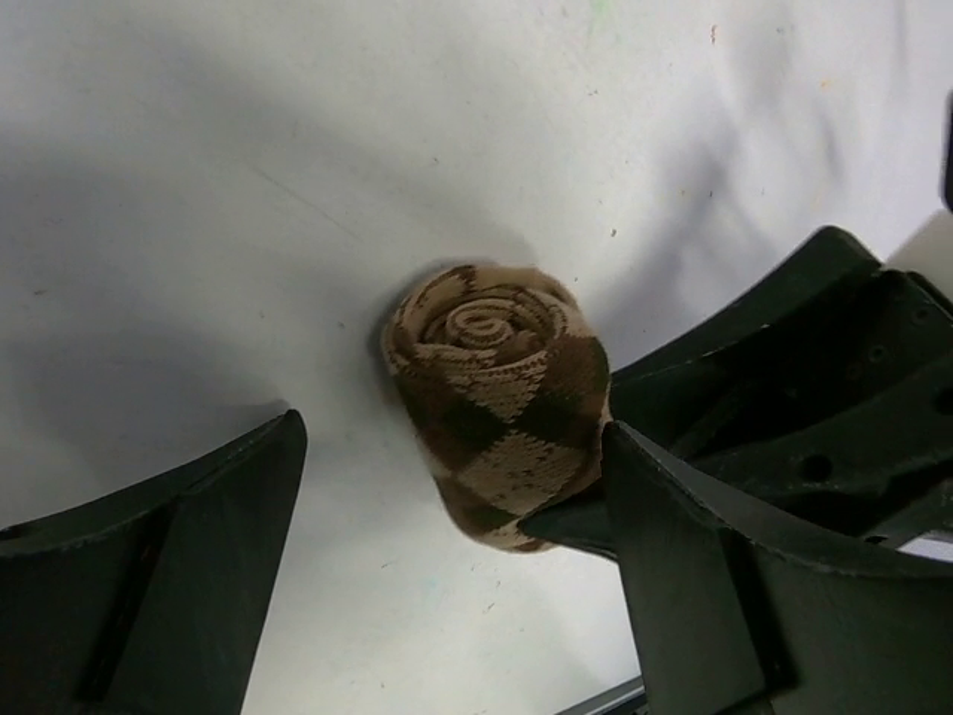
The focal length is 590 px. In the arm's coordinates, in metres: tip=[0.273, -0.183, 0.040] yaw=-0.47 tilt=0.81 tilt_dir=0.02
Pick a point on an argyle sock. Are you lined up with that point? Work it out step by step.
Argyle sock: at (499, 402)
Where the gripper would land if it went straight down: (444, 425)
Error right in the image ~ 0.009 m
Error up in the image ~ 0.009 m
Image right, in the arm's axes = (cos(yaw), sin(yaw)) = (cos(-0.47), sin(-0.47)) = (0.892, -0.453)
Image up, in the arm's axes = (-sin(yaw), cos(yaw)) = (0.453, 0.892)
Move = error right * image right + error up * image up = 0.009 * (0.892, -0.453) + 0.009 * (0.453, 0.892) = (0.012, 0.004) m
Goal = tip + move = (0.273, -0.183) + (0.012, 0.004) = (0.285, -0.179) m
Distance to move = sqrt(0.012**2 + 0.004**2) = 0.013 m
Lined up (within 0.02 m)? 0.013 < 0.02, so yes
